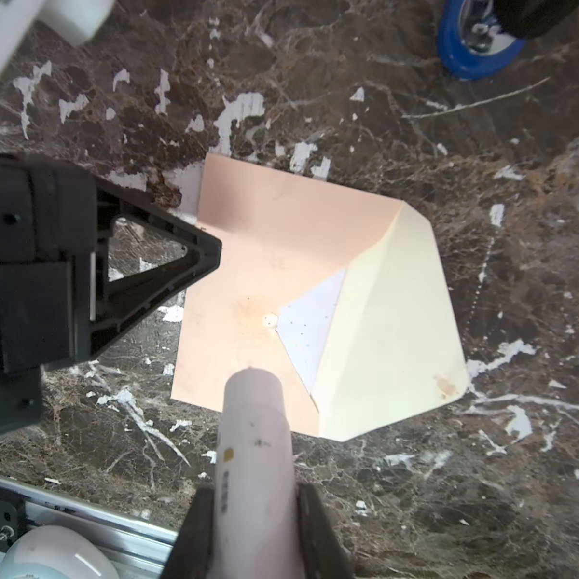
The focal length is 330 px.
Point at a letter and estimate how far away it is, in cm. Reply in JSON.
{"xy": [310, 321], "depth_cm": 20.5}
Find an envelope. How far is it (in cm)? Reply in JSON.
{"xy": [256, 240], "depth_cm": 19.4}
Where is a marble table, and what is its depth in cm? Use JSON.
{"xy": [568, 381], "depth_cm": 19.8}
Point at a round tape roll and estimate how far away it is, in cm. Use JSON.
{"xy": [477, 45], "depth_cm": 14.5}
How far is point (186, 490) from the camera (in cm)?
27.3
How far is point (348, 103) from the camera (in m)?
0.168
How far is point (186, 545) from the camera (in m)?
0.073
